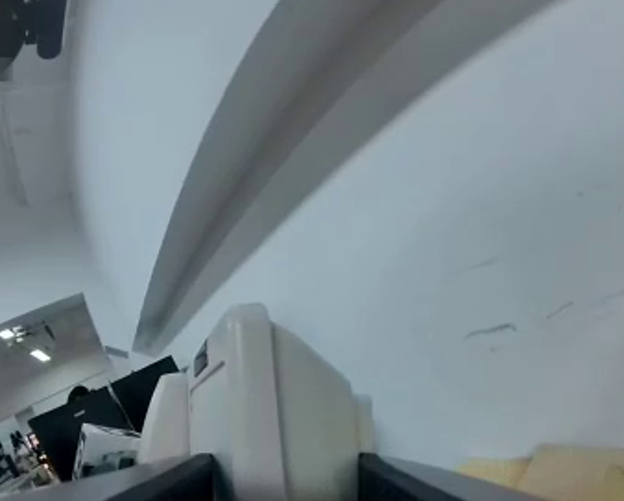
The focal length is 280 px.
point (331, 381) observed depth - 0.086 m
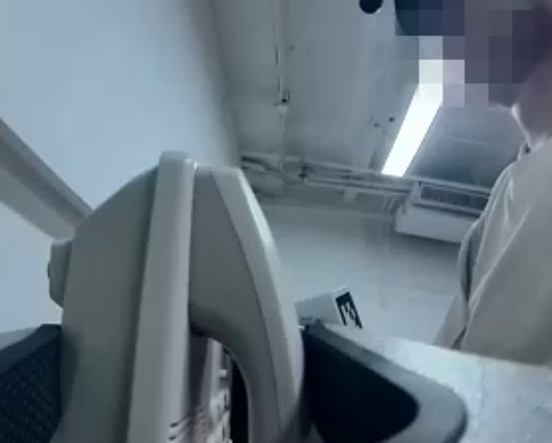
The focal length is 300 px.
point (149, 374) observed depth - 0.079 m
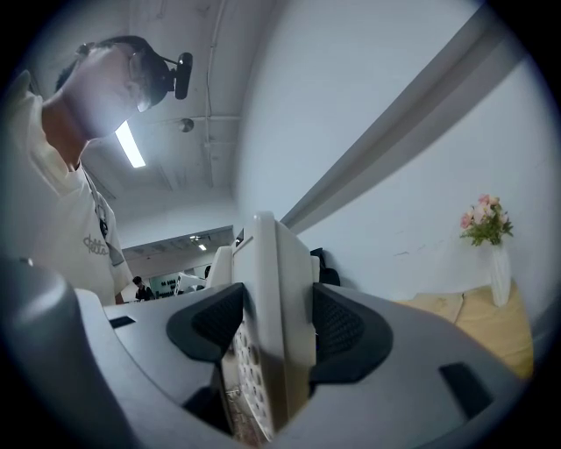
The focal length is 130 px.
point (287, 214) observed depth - 1.061 m
